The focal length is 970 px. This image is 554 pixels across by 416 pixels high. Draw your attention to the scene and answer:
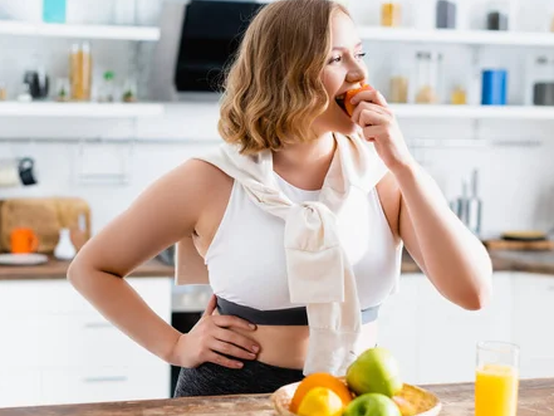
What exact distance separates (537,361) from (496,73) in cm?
130

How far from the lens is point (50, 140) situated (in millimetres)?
4060

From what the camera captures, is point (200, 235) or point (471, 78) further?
point (471, 78)

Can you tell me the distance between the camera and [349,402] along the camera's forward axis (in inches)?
53.7

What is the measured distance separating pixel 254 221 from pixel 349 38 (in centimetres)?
39

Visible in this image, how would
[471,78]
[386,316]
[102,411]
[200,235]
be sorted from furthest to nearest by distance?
[471,78], [386,316], [200,235], [102,411]

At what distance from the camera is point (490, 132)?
458 centimetres

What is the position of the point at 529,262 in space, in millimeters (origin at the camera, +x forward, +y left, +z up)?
(3864, -999, -214)

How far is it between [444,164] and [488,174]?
0.23m

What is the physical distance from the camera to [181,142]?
4212 mm

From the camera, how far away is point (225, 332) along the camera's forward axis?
186 cm

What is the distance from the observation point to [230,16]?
12.4ft

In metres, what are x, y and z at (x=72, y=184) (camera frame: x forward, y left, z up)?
(4.10, 0.86, 0.10)

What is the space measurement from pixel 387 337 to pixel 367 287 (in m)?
1.96

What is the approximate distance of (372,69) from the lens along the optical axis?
4.41 meters

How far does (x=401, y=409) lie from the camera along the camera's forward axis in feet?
4.53

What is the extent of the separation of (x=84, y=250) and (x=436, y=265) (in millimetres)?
702

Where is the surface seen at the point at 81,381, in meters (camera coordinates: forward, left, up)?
(3.52, 0.71, -0.63)

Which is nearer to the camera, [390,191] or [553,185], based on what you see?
[390,191]

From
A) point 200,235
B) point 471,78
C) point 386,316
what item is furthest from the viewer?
point 471,78

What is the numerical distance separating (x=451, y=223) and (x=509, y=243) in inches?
103

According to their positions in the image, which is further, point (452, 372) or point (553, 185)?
point (553, 185)

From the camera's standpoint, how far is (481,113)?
4.27m
